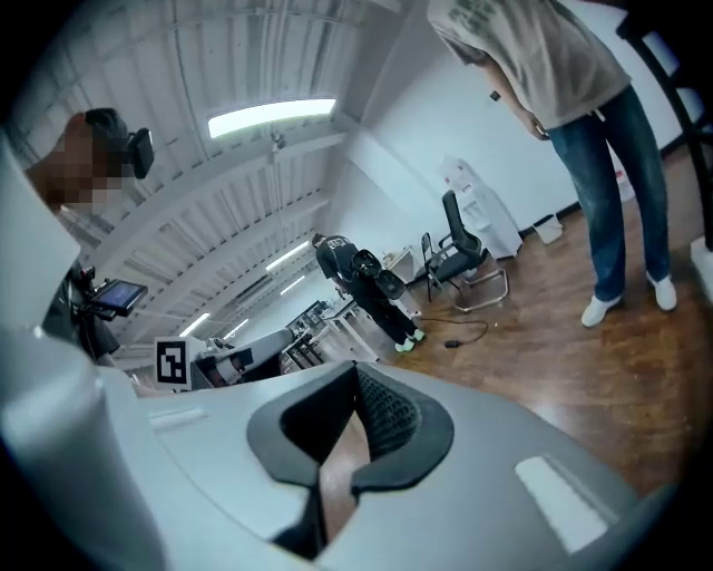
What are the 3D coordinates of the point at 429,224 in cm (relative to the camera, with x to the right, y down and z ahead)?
(101.8, -82.2, 223.4)

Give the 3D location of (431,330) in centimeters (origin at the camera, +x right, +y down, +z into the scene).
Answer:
(76.6, 50.2, 164.0)

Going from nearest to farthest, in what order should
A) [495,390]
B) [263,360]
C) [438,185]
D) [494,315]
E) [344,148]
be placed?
[263,360]
[495,390]
[494,315]
[438,185]
[344,148]

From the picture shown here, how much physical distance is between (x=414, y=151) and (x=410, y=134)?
21.8cm

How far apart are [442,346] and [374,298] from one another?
72.6 cm

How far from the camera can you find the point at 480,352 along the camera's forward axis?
93.1 centimetres

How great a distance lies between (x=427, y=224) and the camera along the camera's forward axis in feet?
7.420

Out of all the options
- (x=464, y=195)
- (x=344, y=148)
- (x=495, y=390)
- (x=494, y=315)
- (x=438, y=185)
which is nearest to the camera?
(x=495, y=390)

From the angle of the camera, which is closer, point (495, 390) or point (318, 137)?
point (495, 390)

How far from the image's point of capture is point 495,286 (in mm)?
1338

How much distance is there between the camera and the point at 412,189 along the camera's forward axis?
81.22 inches

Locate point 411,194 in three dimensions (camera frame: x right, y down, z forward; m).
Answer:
(0.745, -1.218, 2.134)

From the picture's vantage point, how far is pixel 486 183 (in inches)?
56.21

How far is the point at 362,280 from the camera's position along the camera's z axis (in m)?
1.448

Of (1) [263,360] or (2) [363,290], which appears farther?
(2) [363,290]

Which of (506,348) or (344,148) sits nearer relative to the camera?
(506,348)

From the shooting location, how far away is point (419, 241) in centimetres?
272.3

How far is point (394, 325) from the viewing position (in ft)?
5.219

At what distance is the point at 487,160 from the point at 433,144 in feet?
2.072

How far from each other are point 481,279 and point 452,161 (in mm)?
1312

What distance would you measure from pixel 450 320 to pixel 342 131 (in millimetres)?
2925

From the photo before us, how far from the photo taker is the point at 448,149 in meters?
1.479

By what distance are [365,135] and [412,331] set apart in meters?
2.622
